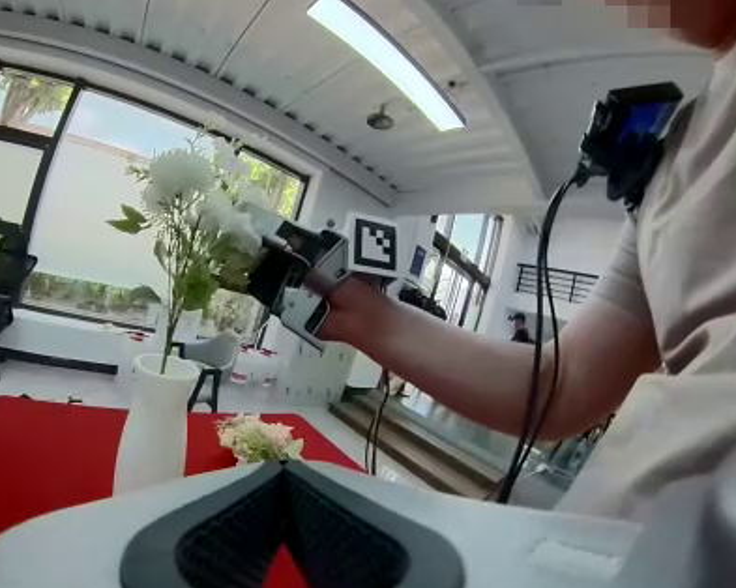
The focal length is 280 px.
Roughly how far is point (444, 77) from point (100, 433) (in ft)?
8.668

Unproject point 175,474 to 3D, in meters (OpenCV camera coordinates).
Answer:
(-0.218, 0.217, 0.241)

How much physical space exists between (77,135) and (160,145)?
826mm

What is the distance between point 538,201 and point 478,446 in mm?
2631

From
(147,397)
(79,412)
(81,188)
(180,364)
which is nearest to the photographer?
(147,397)

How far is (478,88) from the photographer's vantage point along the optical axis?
1694 millimetres

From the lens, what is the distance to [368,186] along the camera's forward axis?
11.960 ft

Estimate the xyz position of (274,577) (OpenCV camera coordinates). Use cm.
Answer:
(-9.8, 37.7, 25.5)

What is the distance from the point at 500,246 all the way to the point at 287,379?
17.391 ft

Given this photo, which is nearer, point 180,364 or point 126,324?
point 180,364

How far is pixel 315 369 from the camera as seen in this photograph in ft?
9.874

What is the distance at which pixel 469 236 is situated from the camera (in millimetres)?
5758

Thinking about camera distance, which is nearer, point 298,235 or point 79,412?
point 298,235

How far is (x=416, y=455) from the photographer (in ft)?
8.170

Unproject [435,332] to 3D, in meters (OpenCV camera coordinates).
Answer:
(0.075, 0.041, 0.317)

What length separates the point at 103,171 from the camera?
5.998 ft

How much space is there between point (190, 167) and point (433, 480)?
107.51 inches

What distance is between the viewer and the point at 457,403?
311 millimetres

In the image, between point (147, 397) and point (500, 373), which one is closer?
point (147, 397)

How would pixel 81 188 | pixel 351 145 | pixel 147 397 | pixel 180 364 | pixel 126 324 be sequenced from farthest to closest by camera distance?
pixel 351 145 → pixel 126 324 → pixel 81 188 → pixel 180 364 → pixel 147 397

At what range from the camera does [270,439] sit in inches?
18.68

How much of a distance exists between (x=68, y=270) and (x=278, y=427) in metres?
2.860

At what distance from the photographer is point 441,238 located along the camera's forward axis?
5.102 metres
